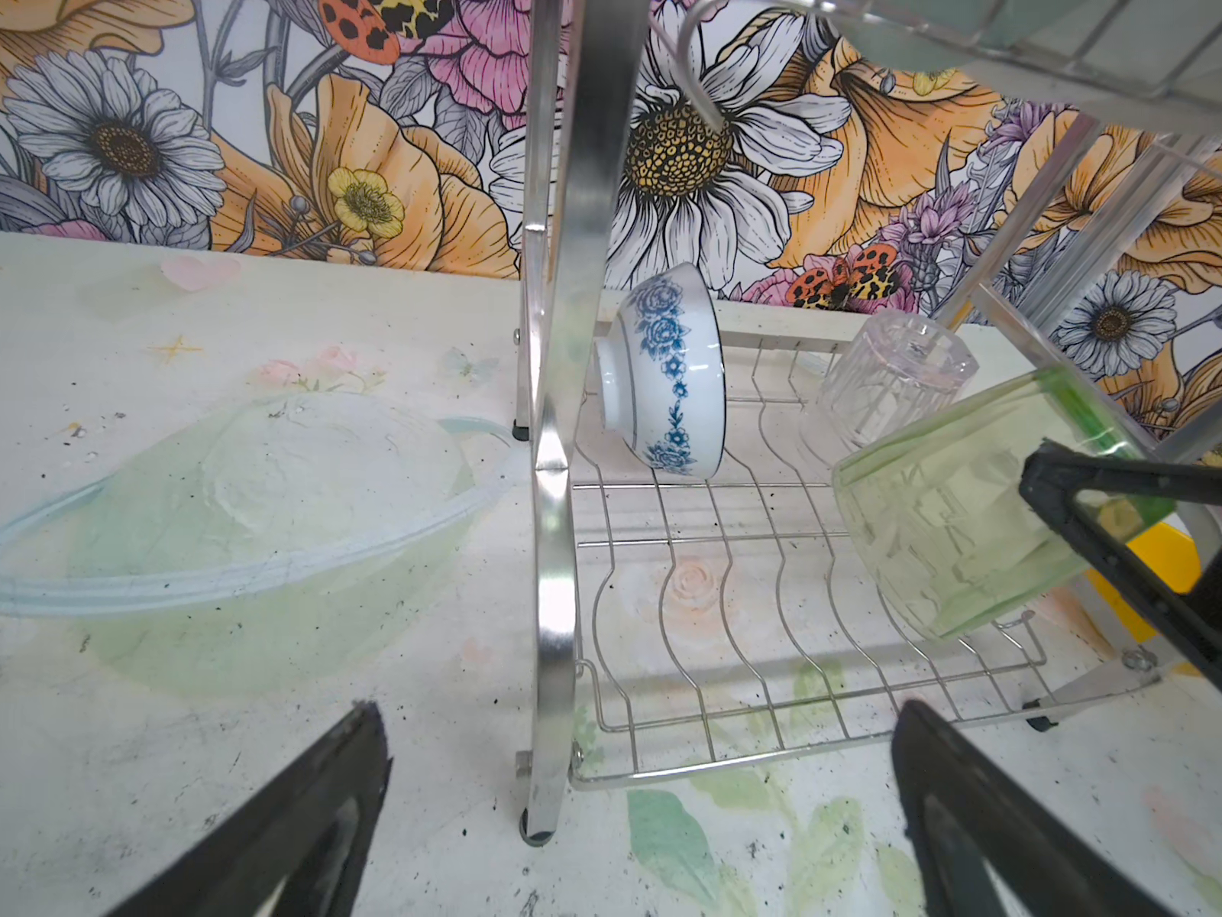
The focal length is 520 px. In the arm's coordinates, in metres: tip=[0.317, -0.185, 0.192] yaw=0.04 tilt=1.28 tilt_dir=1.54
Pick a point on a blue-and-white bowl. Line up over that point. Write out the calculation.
Blue-and-white bowl: at (663, 377)
Where the gripper would land: (537, 900)
Error right in the picture ≈ 0.025 m
Error up in the picture ≈ 0.171 m
Picture right, in the arm's axes = (cos(yaw), sin(yaw)) = (cos(0.04), sin(0.04)) = (0.999, 0.040)
Picture up, in the arm's axes = (-sin(yaw), cos(yaw)) = (-0.040, 0.999)
Move = error right × picture right + error up × picture up = 0.025 × (0.999, 0.040) + 0.171 × (-0.040, 0.999) = (0.018, 0.172) m
Goal = tip + move = (0.317, -0.185) + (0.018, 0.172) = (0.335, -0.013) m
Distance to move = √(0.018² + 0.172²) = 0.173 m
Lined up to begin with (within 0.02 m)? 0.173 ≥ 0.02, so no
